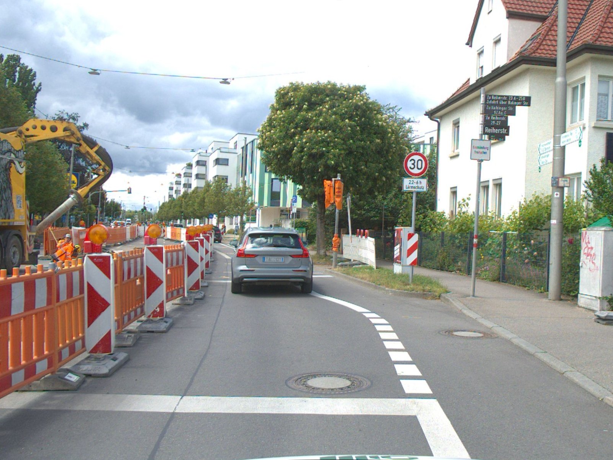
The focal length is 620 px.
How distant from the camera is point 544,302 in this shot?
12.3m

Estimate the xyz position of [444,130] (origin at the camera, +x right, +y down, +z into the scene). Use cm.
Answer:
(707, -483, 3123)

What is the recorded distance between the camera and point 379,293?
14.7 metres

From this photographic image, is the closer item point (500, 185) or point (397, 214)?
point (500, 185)

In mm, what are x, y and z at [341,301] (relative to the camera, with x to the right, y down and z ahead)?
(733, 1419, 12863)

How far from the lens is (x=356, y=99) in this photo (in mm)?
24705

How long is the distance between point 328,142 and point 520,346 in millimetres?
16597

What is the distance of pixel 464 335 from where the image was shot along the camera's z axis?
8.89 metres

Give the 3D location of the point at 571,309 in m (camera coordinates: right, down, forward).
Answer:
(4.98, 1.43, 11.43)

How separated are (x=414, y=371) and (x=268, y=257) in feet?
22.4

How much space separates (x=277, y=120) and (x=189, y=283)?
1320 cm

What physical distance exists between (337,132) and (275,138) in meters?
2.62

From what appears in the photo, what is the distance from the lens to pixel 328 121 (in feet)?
79.2

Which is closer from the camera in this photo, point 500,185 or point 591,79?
point 591,79

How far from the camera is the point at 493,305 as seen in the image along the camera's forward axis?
11910 millimetres

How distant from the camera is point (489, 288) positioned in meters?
14.8

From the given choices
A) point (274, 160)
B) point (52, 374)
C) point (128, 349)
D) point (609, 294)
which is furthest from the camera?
point (274, 160)

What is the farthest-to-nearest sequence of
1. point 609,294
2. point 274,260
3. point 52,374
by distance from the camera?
1. point 274,260
2. point 609,294
3. point 52,374

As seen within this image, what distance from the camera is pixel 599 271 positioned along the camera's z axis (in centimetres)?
1138

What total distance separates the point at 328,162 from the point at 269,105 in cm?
590

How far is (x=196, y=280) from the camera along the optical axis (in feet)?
43.7

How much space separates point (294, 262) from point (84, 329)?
675 centimetres

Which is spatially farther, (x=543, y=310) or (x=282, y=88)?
(x=282, y=88)
